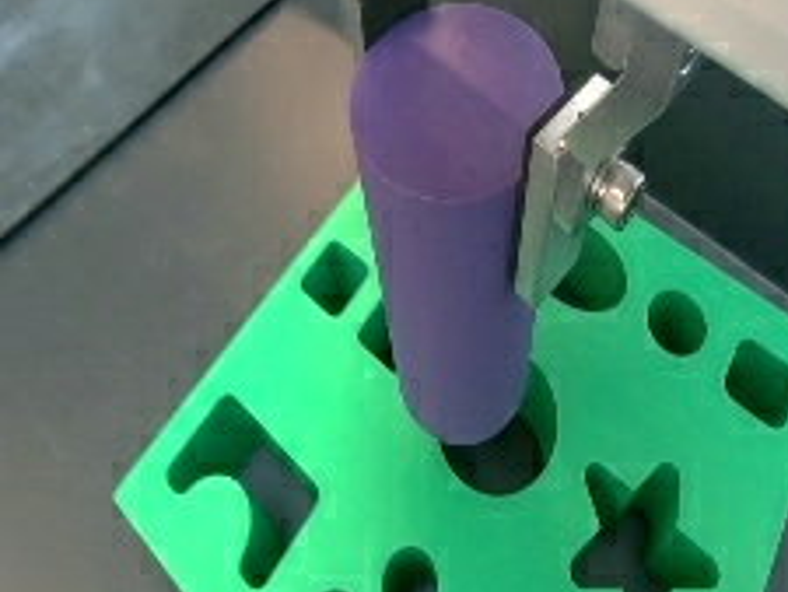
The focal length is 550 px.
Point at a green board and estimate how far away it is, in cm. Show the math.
Position in the image: (365, 583)
Endpoints: (194, 391), (768, 574)
Size in pixels = sqrt((768 - 194)**2 + (574 - 391)**2) = 602 px
Physical size ~ 24.7 cm
Depth = focal length * physical size / size in pixels = 550 * 24.7 / 602 = 22.6 cm
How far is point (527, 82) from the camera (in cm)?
12.7
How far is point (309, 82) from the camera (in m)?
0.402
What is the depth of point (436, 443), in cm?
23.5
